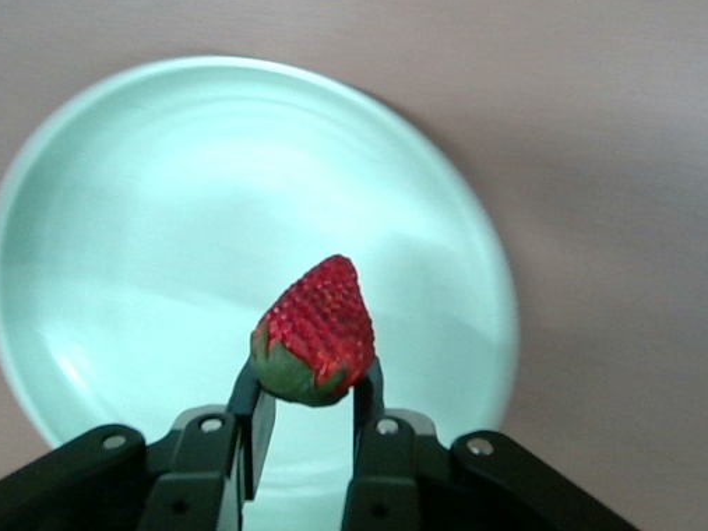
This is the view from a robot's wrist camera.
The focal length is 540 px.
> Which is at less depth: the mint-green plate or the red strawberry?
the red strawberry
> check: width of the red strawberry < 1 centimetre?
no
